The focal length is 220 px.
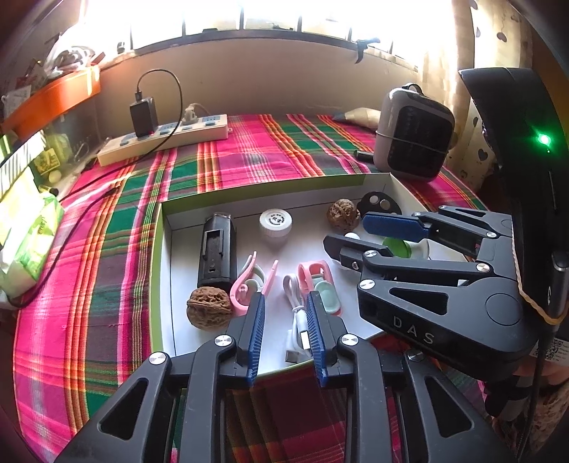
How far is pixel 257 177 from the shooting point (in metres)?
0.249

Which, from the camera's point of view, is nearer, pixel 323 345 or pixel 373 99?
pixel 323 345

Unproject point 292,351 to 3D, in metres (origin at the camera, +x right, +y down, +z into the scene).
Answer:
(0.005, 0.066, 0.121)

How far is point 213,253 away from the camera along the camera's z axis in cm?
14.9

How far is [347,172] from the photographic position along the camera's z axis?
0.280 meters

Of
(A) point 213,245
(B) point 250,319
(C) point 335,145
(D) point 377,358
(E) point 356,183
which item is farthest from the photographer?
(C) point 335,145

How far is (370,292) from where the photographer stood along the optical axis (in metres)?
0.084

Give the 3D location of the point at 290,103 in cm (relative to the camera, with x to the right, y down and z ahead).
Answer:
(1.5, -35.4, 47.9)

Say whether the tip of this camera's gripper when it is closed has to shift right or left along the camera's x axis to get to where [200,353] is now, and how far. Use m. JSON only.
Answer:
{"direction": "left", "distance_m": 0.031}

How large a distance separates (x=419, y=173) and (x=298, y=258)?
0.236 m

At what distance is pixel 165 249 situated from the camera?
15.4 cm

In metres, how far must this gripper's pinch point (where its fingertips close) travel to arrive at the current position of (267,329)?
0.026

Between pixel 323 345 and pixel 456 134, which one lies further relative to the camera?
pixel 456 134

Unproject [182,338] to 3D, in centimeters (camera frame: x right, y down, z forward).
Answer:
(-6.7, 6.4, 12.5)

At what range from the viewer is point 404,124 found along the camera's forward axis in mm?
221

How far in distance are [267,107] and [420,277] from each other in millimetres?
536

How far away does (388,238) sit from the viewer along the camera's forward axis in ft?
0.530

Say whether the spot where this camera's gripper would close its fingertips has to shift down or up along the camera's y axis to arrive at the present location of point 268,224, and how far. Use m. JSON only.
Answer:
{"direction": "up", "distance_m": 0.049}

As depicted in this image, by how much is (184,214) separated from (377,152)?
25.6 cm

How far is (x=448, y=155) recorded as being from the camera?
383mm

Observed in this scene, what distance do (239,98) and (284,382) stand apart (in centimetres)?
55.4

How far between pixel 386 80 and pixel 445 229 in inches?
23.27

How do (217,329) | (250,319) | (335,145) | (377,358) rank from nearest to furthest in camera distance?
1. (377,358)
2. (250,319)
3. (217,329)
4. (335,145)

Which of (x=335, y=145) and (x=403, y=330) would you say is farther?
(x=335, y=145)

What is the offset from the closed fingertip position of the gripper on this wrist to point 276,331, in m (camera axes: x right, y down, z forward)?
(-0.005, 0.023, 0.006)

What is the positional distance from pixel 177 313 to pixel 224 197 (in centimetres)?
10.2

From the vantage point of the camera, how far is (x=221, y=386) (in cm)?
5.9
